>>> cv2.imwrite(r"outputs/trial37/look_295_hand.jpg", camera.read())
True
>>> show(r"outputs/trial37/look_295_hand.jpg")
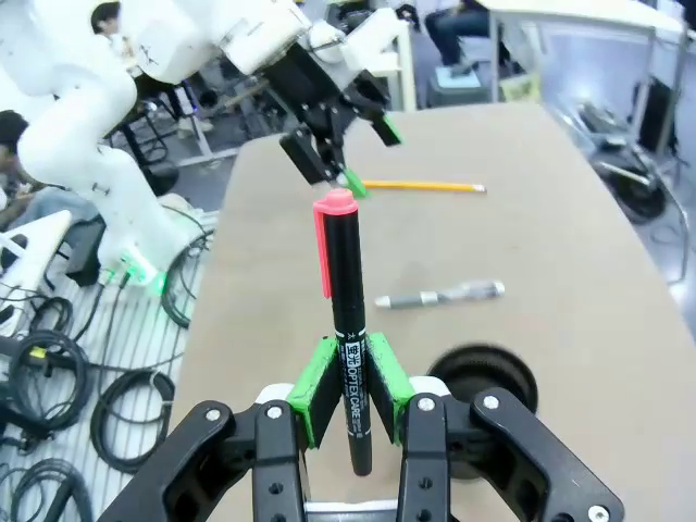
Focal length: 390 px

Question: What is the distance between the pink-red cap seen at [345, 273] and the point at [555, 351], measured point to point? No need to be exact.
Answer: 13 inches

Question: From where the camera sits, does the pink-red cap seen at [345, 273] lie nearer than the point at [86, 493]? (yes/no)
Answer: yes

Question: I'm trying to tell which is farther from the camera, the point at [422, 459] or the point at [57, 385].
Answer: the point at [57, 385]

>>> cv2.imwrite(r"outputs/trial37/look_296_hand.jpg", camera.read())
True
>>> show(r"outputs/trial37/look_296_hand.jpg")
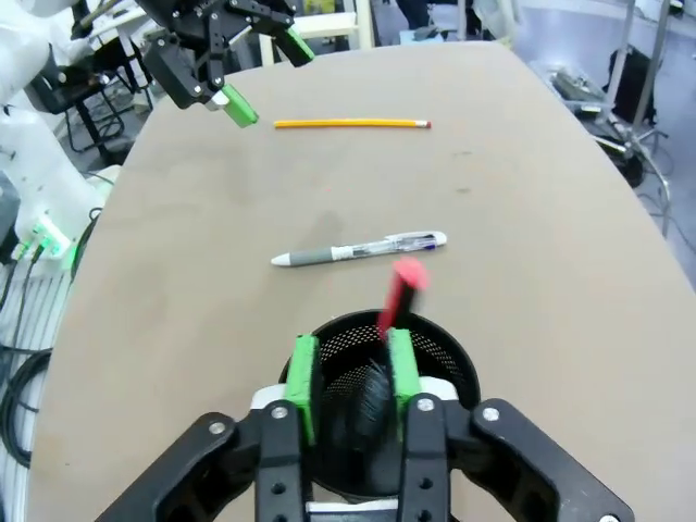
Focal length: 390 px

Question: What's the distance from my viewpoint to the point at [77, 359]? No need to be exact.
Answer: 11 inches

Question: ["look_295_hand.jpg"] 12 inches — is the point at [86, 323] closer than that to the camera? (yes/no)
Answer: no

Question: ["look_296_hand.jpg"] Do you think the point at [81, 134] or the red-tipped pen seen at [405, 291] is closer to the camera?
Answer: the red-tipped pen seen at [405, 291]

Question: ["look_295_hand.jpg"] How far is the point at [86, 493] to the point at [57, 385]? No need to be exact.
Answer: 9 inches

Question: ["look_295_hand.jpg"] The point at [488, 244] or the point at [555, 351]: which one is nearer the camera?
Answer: the point at [555, 351]

